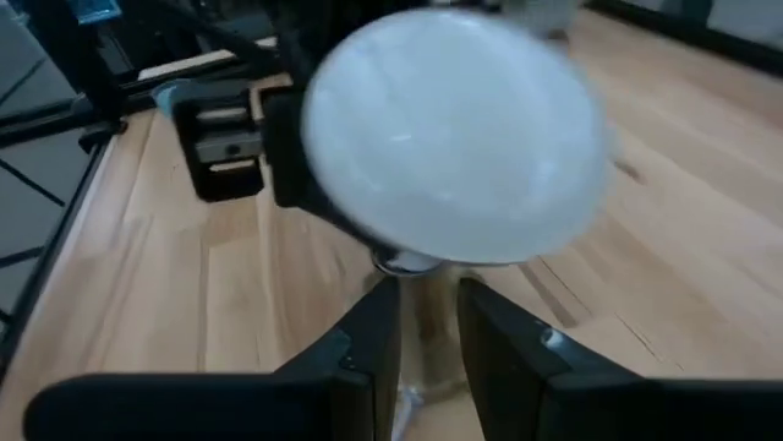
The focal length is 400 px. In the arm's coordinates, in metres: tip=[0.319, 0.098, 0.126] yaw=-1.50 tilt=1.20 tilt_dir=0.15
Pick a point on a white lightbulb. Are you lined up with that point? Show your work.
White lightbulb: pixel (455, 124)
Where the gripper would land if lowered vertically: below the image
Offset right in the image ≈ 0.012 m
Offset up in the image ≈ 0.032 m
Image right, in the arm's axes = (cos(yaw), sin(yaw)) = (cos(-1.50), sin(-1.50)) = (0.071, -0.997)
Image up, in the arm's axes = (-sin(yaw), cos(yaw)) = (0.997, 0.071)
Move = offset right * image right + offset up * image up = 0.012 * (0.071, -0.997) + 0.032 * (0.997, 0.071) = (0.033, -0.010) m
Target = tip + move = (0.319, 0.098) + (0.033, -0.010) = (0.352, 0.088) m
Length of the move = sqrt(0.033^2 + (-0.010)^2) = 0.034 m
Lined up (within 0.02 m)? 0.034 >= 0.02, so no
